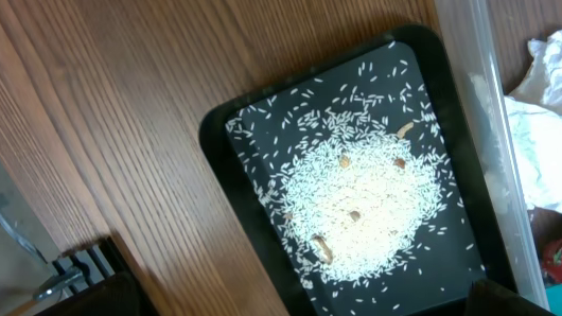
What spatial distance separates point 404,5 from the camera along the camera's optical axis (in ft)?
0.847

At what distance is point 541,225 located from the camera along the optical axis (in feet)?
0.954

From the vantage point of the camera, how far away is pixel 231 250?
1.099 feet

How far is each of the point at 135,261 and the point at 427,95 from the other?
0.316 meters

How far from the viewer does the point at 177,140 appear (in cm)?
31.0

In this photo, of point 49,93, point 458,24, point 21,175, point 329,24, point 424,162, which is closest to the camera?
point 458,24

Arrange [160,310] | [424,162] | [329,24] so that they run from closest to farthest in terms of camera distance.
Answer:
[329,24] → [424,162] → [160,310]

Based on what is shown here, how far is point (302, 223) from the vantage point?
0.318m

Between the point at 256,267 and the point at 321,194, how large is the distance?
3.97 inches

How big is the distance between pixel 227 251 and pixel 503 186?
0.243 metres

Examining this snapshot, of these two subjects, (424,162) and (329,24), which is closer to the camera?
(329,24)

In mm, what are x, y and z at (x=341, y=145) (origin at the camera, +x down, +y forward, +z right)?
(-10, 295, 53)

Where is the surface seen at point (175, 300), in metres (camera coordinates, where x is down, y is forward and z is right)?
(0.147, 0.359, -0.108)

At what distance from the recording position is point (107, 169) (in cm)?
32.6

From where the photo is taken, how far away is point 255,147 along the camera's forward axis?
12.03 inches

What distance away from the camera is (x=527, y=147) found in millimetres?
226

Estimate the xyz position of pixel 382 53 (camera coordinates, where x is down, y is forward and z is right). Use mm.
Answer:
(-84, 273, 82)

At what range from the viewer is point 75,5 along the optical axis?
28.9 cm

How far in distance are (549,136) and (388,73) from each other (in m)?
0.123

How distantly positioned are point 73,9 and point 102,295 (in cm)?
28.6

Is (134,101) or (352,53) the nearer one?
(352,53)

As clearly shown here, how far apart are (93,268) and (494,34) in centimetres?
40.8

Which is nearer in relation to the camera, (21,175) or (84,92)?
(84,92)
